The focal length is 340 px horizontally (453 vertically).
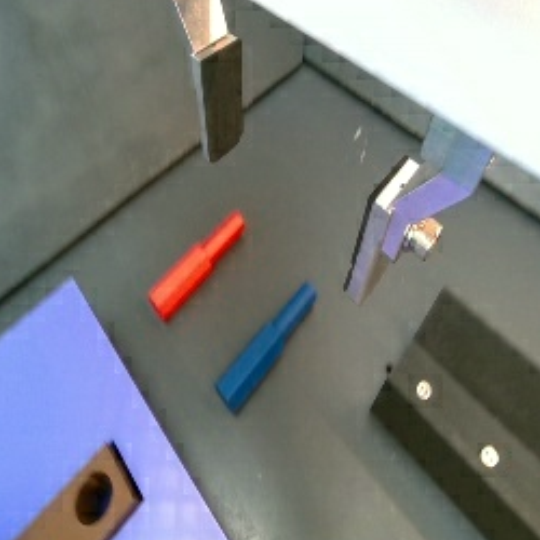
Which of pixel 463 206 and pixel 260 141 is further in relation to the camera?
pixel 260 141

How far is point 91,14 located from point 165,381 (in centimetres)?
26.8

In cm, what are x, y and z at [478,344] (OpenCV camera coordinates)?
(15.3, 4.1, 24.9)

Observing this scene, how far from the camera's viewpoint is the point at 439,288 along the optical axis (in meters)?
0.305

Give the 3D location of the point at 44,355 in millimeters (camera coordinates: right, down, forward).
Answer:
(-149, 42, 218)

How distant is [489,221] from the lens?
0.339 meters

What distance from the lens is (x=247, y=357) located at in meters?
0.254

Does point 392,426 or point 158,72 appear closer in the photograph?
point 392,426

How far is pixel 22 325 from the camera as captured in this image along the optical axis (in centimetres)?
22.7

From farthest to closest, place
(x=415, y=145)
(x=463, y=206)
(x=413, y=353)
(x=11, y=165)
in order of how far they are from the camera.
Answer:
(x=415, y=145)
(x=463, y=206)
(x=11, y=165)
(x=413, y=353)

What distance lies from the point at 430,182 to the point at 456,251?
0.853 ft

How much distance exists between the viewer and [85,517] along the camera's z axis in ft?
0.570

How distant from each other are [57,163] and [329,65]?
331 mm

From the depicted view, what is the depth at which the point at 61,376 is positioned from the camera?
212 millimetres

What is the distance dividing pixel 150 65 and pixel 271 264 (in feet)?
0.662

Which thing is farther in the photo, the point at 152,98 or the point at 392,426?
the point at 152,98

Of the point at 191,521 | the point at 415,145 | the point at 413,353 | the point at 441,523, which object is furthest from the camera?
the point at 415,145

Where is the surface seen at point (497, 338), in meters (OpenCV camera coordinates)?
(0.163, 0.037, 0.243)

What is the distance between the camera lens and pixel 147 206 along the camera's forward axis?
34.8 cm

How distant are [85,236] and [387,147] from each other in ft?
1.088

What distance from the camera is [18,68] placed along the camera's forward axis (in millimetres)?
289

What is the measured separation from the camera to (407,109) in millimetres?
395

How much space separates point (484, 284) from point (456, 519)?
0.157m
